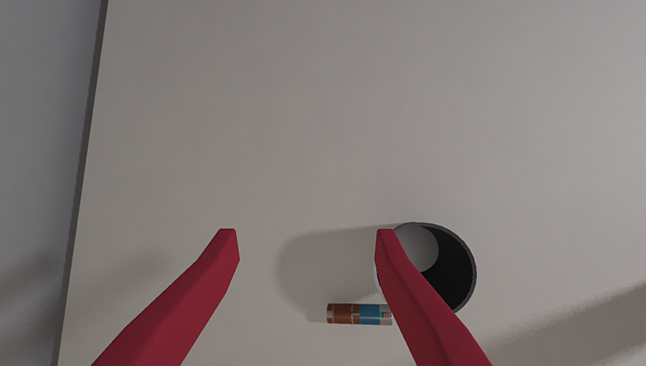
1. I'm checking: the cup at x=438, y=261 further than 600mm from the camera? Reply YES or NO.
NO.
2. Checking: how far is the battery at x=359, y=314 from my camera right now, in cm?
30.8cm.
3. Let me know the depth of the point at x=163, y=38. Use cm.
36.8cm.
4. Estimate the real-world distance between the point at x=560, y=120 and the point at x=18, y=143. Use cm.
60.6cm.
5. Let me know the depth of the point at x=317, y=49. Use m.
0.329m.
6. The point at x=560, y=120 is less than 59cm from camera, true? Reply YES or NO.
YES.
